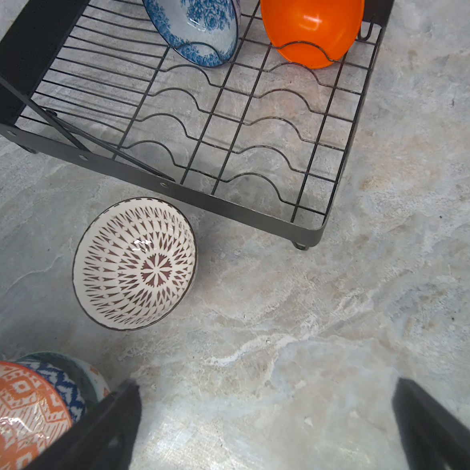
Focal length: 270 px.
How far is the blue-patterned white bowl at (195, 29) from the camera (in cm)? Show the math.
Real span ~ 9.8 cm
Edge pixels: (159, 33), (238, 33)
Apparent span = 238 - 159 = 79 px
Depth = focal length * real span / apparent span = 270 * 9.8 / 79 = 33.5 cm
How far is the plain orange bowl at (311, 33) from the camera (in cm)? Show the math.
Real span ~ 10.3 cm
Edge pixels: (267, 34), (358, 34)
Apparent span = 358 - 267 = 91 px
Depth = focal length * real span / apparent span = 270 * 10.3 / 91 = 30.6 cm
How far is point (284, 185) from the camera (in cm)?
30.5
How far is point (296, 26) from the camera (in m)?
0.313
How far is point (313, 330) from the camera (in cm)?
26.9
